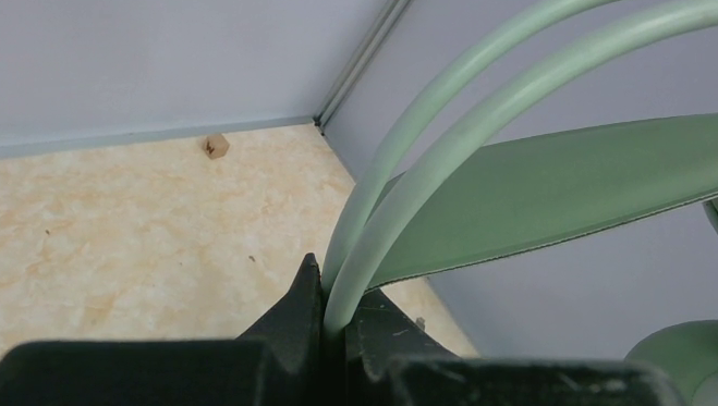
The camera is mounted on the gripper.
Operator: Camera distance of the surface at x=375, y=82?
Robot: 97.1 centimeters
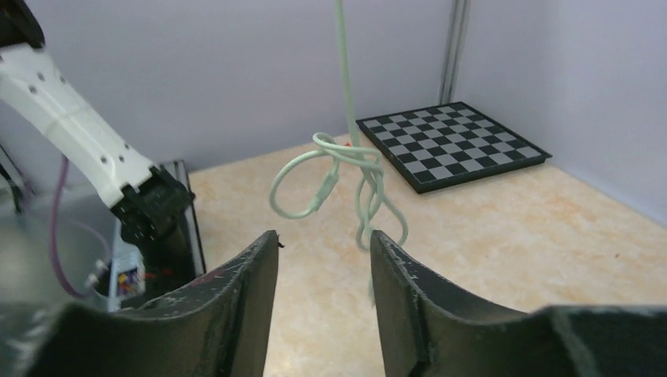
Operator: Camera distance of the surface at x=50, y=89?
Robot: 38.1 centimeters
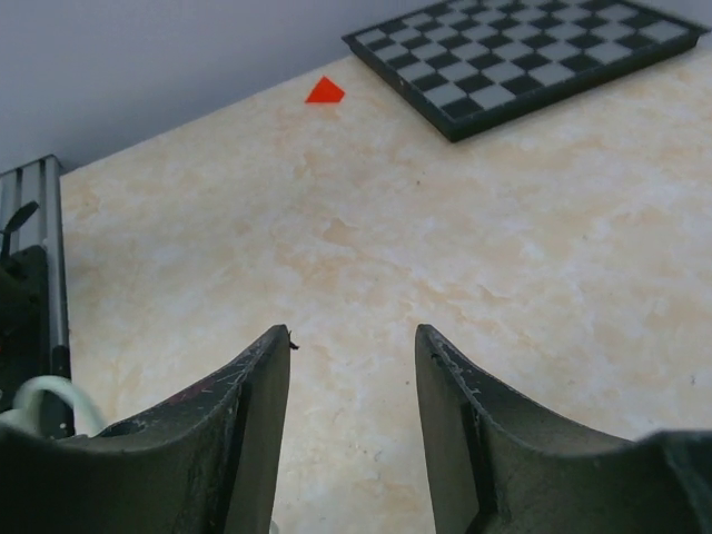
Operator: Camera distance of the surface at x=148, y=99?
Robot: 65.6 centimeters
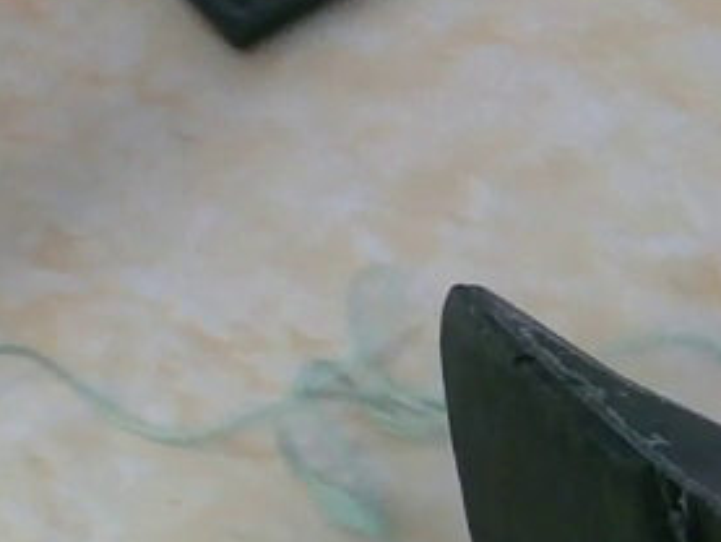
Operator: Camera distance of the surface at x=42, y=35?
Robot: 67.8 centimeters
